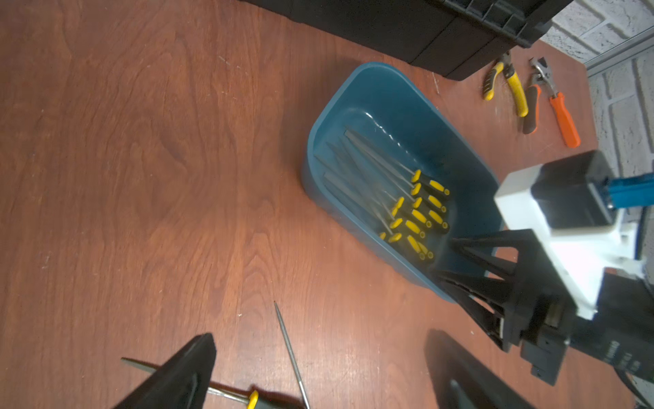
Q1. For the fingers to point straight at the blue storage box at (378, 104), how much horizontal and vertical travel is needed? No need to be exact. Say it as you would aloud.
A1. seven centimetres to the right, then seven centimetres up

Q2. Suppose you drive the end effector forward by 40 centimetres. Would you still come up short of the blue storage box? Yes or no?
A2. no

